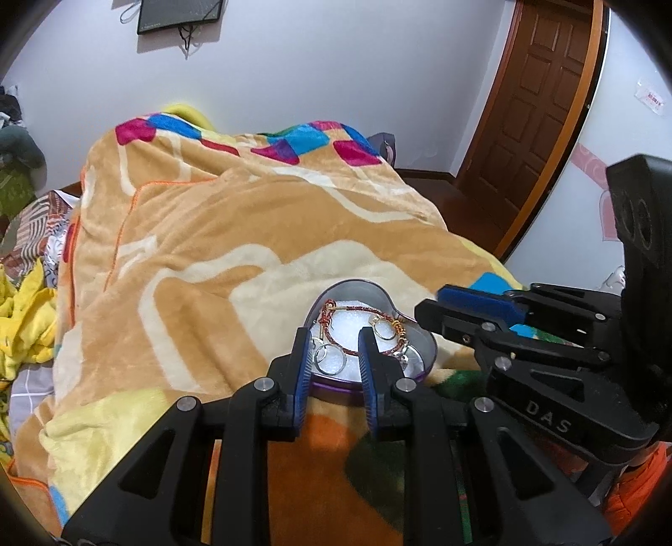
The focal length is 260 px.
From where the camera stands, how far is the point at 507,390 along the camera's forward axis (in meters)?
0.070

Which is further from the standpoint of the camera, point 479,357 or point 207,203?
point 207,203

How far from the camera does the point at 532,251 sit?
0.957 metres

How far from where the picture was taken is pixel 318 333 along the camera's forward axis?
18.1 centimetres

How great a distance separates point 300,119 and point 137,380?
1.454m

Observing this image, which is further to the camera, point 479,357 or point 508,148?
point 508,148

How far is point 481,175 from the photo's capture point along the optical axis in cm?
173.3

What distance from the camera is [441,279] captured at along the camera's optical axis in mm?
268

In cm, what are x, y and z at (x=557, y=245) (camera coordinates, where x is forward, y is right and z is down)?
(81.6, 96.9, -11.4)

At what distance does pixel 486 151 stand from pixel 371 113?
3.234 ft

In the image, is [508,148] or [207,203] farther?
[508,148]

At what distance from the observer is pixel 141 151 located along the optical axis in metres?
0.345

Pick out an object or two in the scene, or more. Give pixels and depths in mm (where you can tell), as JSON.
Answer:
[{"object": "red braided bracelet", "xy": [336, 332]}, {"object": "heart-shaped purple tin", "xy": [426, 355], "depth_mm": 166}, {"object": "blanket", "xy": [235, 235], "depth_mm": 242}, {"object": "wooden door", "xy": [534, 109]}]

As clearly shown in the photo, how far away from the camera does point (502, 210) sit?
1609 mm

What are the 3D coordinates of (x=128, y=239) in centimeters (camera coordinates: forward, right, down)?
(28.5, -30.4, -4.6)

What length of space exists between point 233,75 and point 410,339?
136.1 cm

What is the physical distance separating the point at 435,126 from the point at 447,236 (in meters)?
1.750

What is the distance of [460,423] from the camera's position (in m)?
0.061
